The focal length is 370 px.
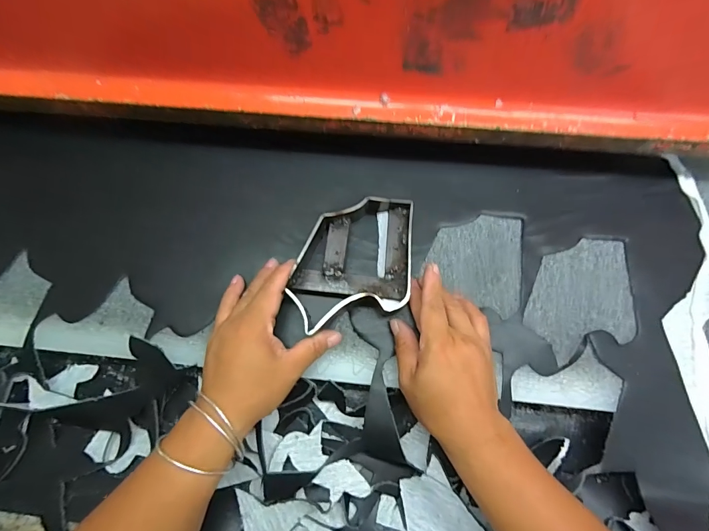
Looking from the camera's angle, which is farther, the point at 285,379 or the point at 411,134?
the point at 411,134

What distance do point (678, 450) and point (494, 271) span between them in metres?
0.220

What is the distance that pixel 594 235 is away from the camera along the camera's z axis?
38.8 centimetres

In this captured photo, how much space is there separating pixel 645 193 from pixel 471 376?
299 millimetres

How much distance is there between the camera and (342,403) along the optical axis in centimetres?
36.4

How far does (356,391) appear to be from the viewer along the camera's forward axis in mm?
379

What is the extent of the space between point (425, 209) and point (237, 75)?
0.223 metres

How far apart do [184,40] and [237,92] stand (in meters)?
0.057

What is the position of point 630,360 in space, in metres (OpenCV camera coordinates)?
(0.264, 0.091, 0.353)

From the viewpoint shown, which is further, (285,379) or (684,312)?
(684,312)

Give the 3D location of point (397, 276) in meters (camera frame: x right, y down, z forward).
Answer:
(0.041, 0.011, 0.355)

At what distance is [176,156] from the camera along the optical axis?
0.421m

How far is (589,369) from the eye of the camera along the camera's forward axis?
1.146 ft

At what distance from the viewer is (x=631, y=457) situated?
32.8cm

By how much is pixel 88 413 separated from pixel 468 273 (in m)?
0.407

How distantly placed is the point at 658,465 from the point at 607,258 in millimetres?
191

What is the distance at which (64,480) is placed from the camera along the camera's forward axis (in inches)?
13.26

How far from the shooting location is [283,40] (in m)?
0.304

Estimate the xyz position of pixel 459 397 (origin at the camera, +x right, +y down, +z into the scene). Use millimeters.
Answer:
(82, 103, 288)

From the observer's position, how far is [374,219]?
0.392 meters

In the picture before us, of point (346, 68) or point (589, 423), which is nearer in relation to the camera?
point (346, 68)
